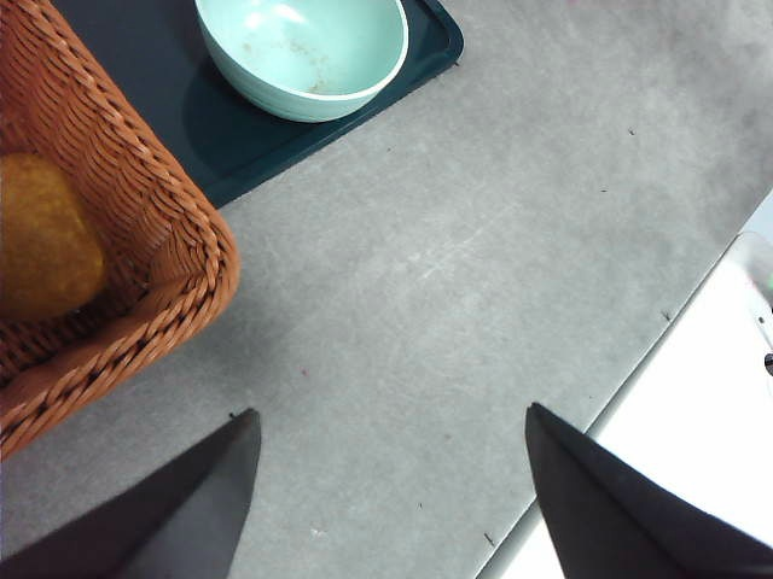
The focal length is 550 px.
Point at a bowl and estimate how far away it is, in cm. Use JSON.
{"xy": [303, 54], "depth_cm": 36.0}
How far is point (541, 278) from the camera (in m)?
0.383
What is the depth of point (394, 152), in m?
0.370
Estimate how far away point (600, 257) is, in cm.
40.9
